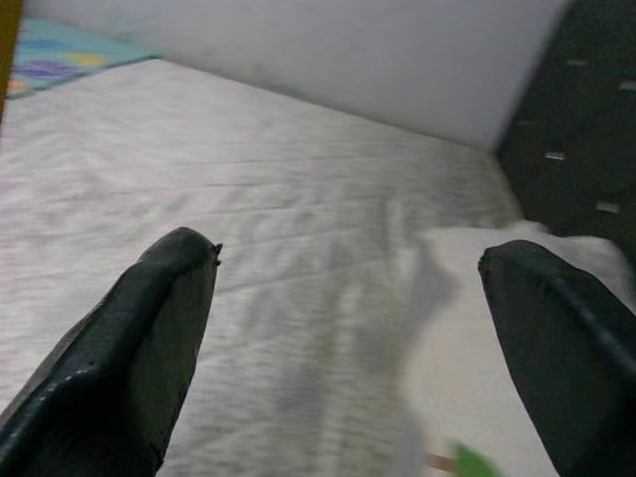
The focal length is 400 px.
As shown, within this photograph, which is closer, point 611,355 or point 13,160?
point 611,355

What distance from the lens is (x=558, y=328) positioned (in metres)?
0.071

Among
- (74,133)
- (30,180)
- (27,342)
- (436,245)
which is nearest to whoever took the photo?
(27,342)

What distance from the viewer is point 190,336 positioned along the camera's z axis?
0.082 metres

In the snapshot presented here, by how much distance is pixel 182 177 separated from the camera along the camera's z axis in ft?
2.710

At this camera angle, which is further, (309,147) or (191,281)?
(309,147)

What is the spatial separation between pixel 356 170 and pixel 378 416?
66.7 centimetres

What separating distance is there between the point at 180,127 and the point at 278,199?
1.244 feet

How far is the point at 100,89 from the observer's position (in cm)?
110.8

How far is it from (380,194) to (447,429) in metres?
0.649

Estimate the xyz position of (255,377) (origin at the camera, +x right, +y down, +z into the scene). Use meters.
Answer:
(-0.077, 0.175, 0.489)

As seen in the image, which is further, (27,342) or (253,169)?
(253,169)

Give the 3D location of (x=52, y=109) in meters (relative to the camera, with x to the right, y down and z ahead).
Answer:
(-0.632, -0.293, 0.949)

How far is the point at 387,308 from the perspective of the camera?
646 mm

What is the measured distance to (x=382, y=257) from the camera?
754 mm

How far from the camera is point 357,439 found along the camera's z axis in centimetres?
45.9

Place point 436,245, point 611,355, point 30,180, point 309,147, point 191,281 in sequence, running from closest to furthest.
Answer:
point 611,355 < point 191,281 < point 436,245 < point 30,180 < point 309,147

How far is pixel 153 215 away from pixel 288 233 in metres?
0.240

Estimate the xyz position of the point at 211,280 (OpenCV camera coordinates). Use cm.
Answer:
(-2.7, 1.2, 10.0)

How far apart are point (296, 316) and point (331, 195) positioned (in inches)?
15.06

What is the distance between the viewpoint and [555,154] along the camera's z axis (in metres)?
0.911

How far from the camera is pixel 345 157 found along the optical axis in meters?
1.085

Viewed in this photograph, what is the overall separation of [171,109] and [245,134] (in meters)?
0.225
